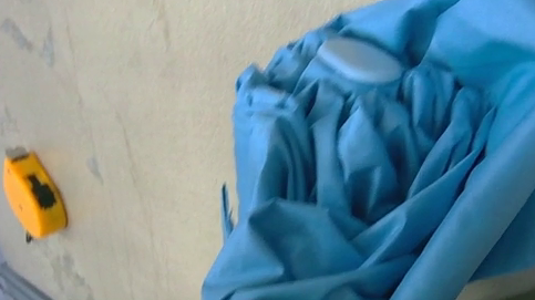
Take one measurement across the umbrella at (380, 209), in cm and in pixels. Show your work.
Physical span ≈ 6.6 cm
Opposite edges: (238, 81), (464, 285)
Apparent span = √((464 − 238)² + (285 − 81)²) = 304 px
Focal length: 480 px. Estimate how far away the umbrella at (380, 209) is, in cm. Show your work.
Distance = focal length × physical span / apparent span = 480 × 6.6 / 304 = 10.4 cm
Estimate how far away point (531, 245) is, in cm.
10.3
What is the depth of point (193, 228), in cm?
24.6
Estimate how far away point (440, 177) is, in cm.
9.6
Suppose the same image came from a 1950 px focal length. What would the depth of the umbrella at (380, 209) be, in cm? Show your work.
Distance = focal length × physical span / apparent span = 1950 × 6.6 / 304 = 42.3 cm
